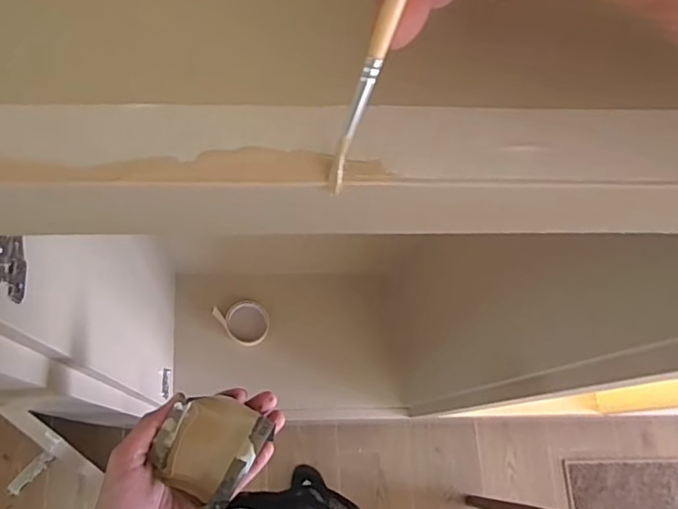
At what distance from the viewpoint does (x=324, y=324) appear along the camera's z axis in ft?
3.47

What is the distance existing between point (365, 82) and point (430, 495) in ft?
5.10

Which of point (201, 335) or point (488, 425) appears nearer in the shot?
point (201, 335)

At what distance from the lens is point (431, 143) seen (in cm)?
17.4

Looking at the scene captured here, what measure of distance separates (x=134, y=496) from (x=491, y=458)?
1384 millimetres

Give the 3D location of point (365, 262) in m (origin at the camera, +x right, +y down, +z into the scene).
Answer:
(0.044, 0.017, 1.039)

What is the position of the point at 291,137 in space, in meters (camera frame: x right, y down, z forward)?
(-0.015, -0.035, 0.168)

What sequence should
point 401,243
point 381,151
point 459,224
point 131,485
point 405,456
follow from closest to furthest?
point 381,151 → point 459,224 → point 131,485 → point 401,243 → point 405,456

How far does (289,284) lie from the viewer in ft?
3.48

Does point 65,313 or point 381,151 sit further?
point 65,313

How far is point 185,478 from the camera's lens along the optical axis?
39.8 cm

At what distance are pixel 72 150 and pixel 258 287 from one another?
3.009 ft

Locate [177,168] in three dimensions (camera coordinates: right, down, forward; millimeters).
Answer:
(-49, -25, 160)

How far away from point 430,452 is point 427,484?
8.9 centimetres

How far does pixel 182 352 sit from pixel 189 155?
932 mm

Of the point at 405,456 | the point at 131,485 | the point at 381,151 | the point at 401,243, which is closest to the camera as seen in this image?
the point at 381,151

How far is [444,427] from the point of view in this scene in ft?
5.10

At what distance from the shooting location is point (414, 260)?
100.5cm

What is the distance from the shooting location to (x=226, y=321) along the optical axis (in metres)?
1.05

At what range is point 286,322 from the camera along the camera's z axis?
1.07 m

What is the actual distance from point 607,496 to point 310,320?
109.8cm

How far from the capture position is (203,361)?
1.03 metres

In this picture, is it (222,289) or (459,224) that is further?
(222,289)
